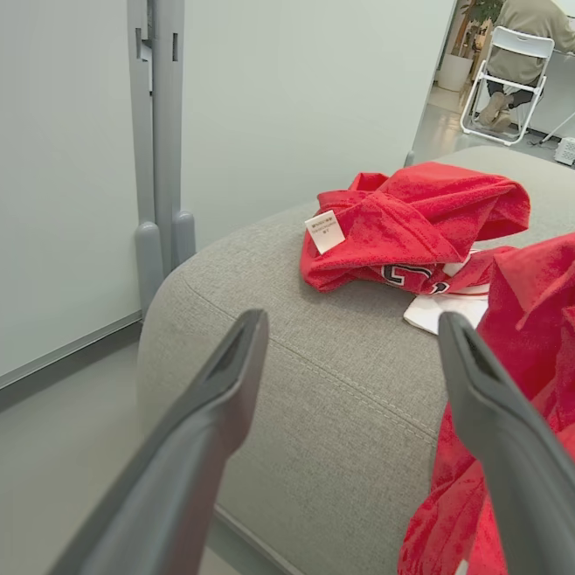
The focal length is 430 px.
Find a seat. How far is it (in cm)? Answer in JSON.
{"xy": [516, 42], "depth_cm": 281.0}
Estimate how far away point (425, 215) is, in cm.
33.9
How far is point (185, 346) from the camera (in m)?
0.38
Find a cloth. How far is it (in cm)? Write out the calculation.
Pixel: (415, 215)
Endpoints: (339, 226), (521, 231)
Apparent size = sqrt((521 - 339)^2 + (231 - 226)^2) = 182 px
True size: about 15.2 cm
Distance = focal length * true size / apparent size = 430 * 15.2 / 182 = 35.9 cm
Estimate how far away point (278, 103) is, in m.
0.78
